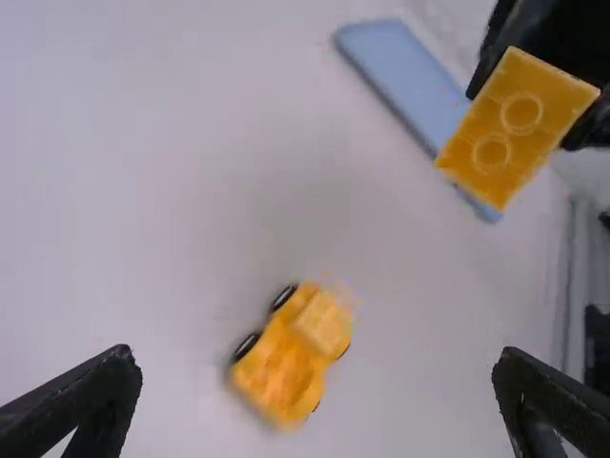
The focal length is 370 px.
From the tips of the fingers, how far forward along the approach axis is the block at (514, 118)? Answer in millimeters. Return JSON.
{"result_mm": 55}

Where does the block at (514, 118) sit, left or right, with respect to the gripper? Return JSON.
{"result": "right"}

